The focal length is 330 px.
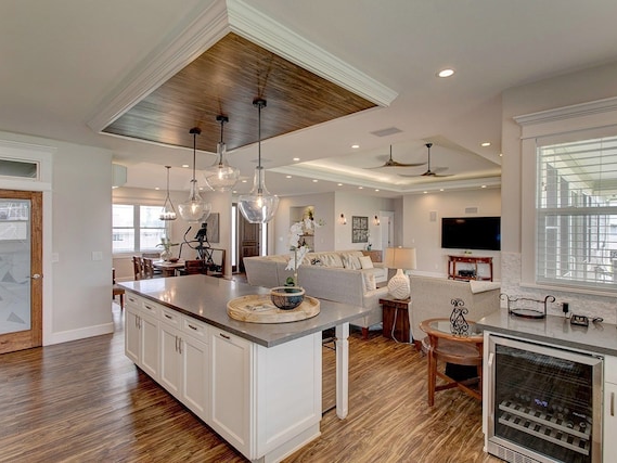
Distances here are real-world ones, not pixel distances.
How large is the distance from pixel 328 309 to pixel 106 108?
2802mm

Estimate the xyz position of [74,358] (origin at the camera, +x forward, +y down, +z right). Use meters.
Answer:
(3.92, 1.51, -2.79)

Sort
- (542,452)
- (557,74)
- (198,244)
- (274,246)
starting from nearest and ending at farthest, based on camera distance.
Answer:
(542,452) → (557,74) → (198,244) → (274,246)

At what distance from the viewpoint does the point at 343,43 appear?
7.01 ft

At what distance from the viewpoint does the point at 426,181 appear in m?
9.65

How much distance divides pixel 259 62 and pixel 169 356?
8.04 ft

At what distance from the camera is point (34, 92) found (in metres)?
2.88

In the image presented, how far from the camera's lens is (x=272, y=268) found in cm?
566

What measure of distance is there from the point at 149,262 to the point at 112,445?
539 cm

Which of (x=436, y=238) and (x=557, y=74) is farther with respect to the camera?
(x=436, y=238)

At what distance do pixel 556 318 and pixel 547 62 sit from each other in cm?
186

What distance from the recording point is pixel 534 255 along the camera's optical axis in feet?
8.49

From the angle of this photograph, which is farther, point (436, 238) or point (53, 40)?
point (436, 238)

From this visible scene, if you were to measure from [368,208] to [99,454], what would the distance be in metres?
9.92

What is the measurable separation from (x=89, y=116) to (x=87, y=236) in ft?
6.61

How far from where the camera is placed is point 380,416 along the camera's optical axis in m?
2.71

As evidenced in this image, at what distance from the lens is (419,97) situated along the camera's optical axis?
293 cm

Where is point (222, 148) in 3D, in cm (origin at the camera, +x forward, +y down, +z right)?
(335, -85, -87)

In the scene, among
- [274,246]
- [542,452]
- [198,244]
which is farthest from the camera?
[274,246]

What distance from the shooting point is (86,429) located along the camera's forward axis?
253cm

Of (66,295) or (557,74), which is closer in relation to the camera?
(557,74)

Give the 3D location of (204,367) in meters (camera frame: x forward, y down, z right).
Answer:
(2.39, 0.99, -0.76)

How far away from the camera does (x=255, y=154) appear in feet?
16.5
